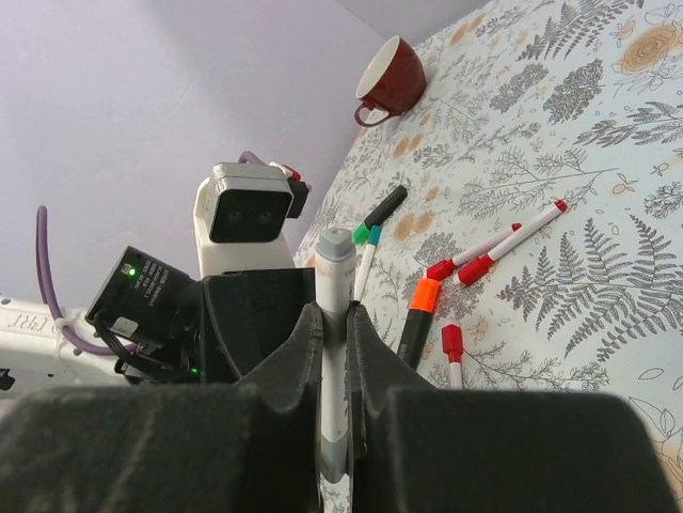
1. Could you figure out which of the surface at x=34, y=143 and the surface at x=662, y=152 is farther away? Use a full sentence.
When the surface at x=34, y=143 and the surface at x=662, y=152 are compared by camera distance, the farther is the surface at x=34, y=143.
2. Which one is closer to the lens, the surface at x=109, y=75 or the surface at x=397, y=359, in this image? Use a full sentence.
Out of the surface at x=109, y=75 and the surface at x=397, y=359, closest to the camera is the surface at x=397, y=359.
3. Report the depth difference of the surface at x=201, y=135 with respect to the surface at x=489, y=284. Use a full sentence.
The surface at x=201, y=135 sits deeper in the scene than the surface at x=489, y=284, by 451 mm.
